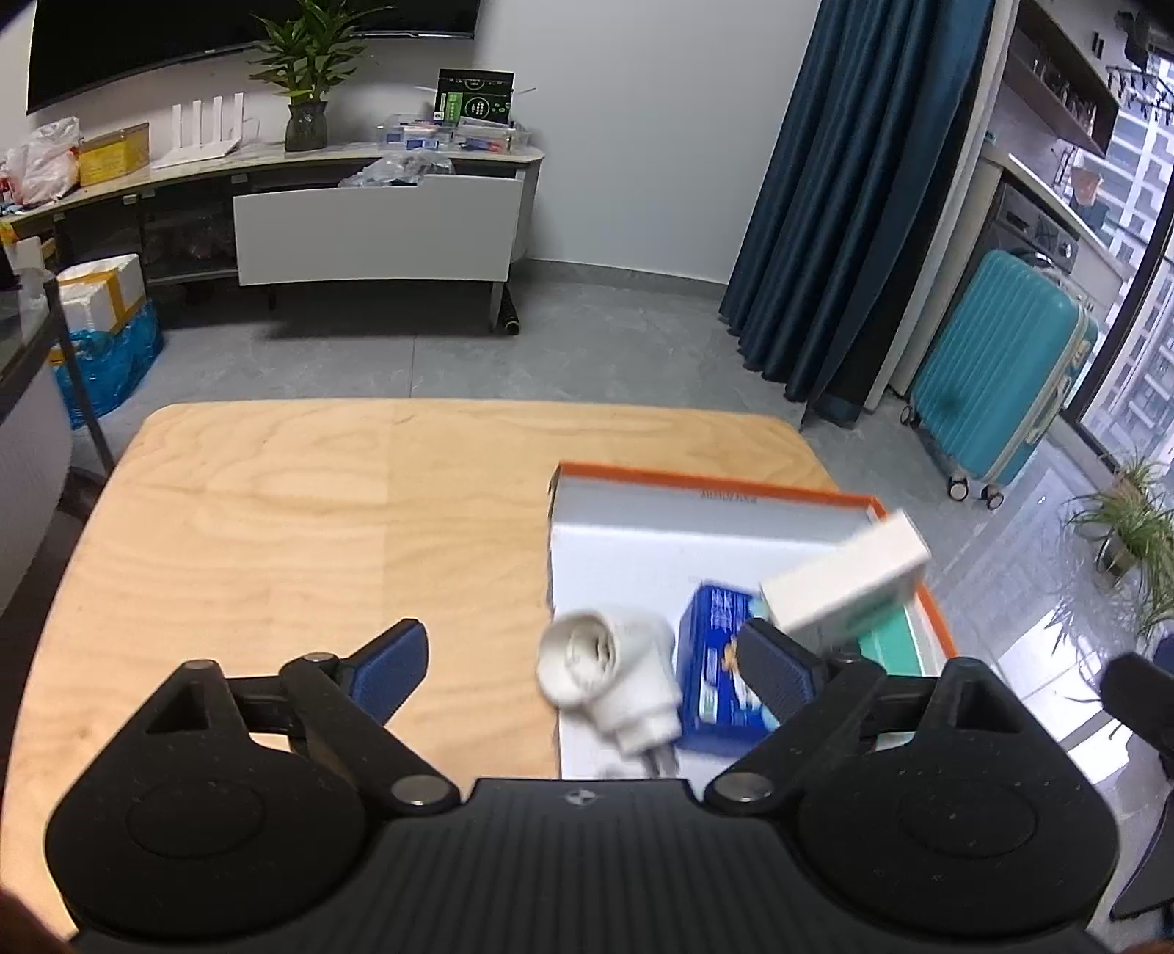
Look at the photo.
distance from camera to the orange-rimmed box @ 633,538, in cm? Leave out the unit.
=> 31
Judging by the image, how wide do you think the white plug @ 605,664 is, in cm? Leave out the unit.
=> 5
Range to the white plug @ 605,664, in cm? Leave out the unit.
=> 21
